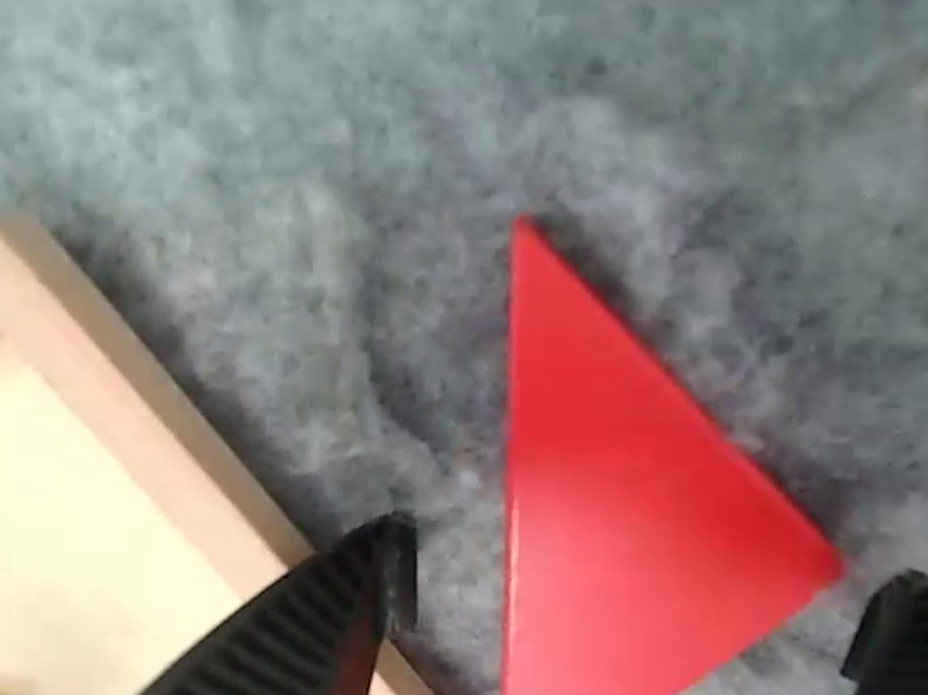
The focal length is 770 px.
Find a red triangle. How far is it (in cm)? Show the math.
Pixel: (625, 535)
Edge pixels: (506, 513), (809, 519)
Apparent size = sqrt((809 - 506)**2 + (519 - 513)**2) = 303 px
Physical size ~ 4.2 cm
Depth = focal length * physical size / apparent size = 770 * 4.2 / 303 = 10.7 cm
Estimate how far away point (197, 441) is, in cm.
10.6
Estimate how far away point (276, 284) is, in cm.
10.6
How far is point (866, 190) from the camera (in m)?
0.095
